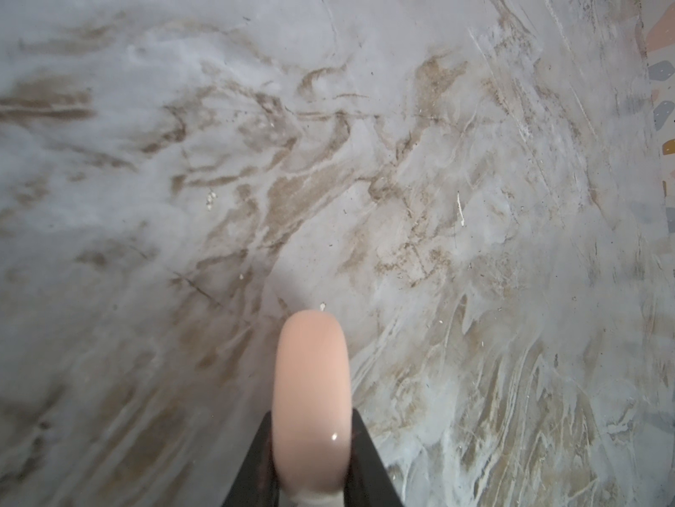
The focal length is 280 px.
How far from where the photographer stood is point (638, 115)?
0.423 m

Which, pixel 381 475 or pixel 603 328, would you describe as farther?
pixel 603 328

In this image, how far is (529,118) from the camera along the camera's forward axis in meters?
0.245

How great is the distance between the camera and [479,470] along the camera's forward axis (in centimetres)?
16.8

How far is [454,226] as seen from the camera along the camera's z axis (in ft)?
0.583

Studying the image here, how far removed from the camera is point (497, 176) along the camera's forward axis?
0.690 feet

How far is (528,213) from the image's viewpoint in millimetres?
230

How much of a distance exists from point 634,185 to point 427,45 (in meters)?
0.364

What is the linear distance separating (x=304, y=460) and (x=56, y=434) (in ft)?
0.228

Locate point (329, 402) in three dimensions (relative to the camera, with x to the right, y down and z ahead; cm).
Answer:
(-0.2, 3.4, 6.7)

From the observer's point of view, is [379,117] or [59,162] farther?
[379,117]

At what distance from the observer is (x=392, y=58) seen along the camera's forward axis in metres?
0.162

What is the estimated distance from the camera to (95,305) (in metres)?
0.076

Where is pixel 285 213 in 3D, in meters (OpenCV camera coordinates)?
(-0.022, -0.015, 0.115)

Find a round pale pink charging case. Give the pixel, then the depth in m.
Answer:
(311,395), 0.067 m

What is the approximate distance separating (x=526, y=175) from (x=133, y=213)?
0.845 ft

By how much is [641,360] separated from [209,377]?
0.457 meters

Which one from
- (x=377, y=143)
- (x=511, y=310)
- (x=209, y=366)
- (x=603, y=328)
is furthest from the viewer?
(x=603, y=328)
